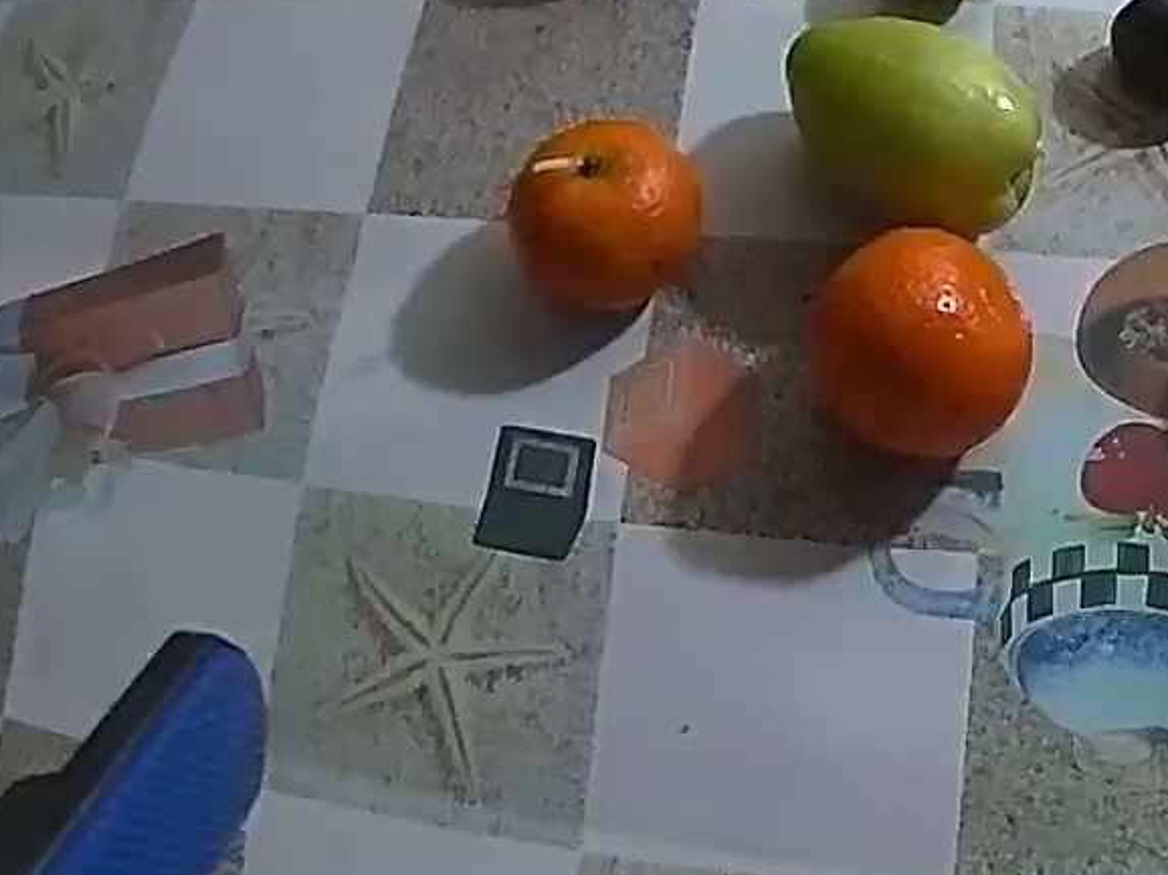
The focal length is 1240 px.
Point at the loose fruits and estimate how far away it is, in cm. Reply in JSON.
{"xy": [920, 336], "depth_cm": 20.7}
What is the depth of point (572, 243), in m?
0.227
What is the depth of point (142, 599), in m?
0.230
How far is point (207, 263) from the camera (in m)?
0.261
